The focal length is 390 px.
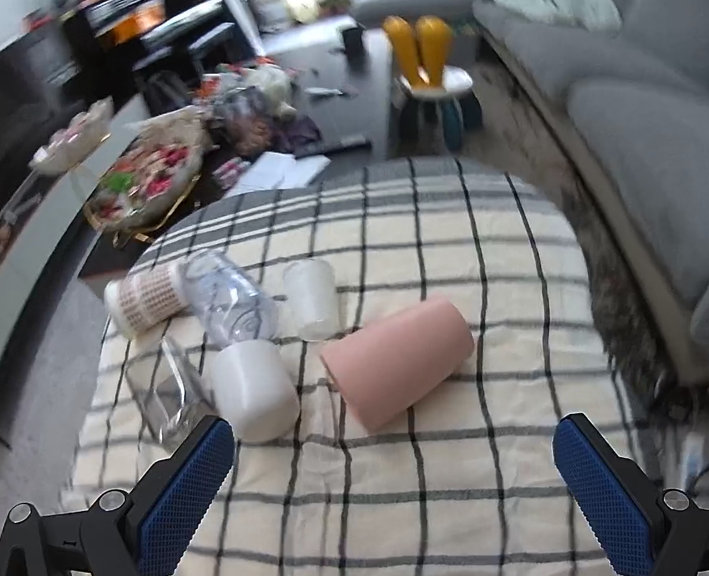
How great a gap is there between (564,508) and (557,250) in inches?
10.21

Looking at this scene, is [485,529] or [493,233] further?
[493,233]

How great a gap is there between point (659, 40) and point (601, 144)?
889 mm

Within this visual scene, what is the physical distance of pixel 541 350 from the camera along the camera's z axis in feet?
1.009

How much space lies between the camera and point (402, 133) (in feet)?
4.636

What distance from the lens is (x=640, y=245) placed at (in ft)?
2.127

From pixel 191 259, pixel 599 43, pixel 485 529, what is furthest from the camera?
pixel 599 43

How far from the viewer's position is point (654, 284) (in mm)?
608

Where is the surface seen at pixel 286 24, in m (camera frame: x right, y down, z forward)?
(-0.876, -3.099, 3.728)

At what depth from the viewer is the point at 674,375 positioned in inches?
25.56

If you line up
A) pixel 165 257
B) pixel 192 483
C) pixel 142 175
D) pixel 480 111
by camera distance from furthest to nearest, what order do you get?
pixel 480 111 → pixel 142 175 → pixel 165 257 → pixel 192 483

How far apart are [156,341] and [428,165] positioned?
0.410 m

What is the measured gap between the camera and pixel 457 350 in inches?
11.16

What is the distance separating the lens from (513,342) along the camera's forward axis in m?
0.319

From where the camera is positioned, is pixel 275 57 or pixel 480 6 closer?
pixel 275 57

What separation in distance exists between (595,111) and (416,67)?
0.651 m

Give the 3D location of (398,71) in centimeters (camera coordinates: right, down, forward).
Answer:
(13.8, -77.1, 121.3)

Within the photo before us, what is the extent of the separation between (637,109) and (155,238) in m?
1.093

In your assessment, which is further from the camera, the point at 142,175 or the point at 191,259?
the point at 142,175

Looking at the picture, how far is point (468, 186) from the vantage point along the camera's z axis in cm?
45.4

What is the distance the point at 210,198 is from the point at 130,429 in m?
0.508

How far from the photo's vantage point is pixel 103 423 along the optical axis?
0.358 metres

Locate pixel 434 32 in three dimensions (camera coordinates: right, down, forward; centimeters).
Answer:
(22.3, -79.3, 98.7)
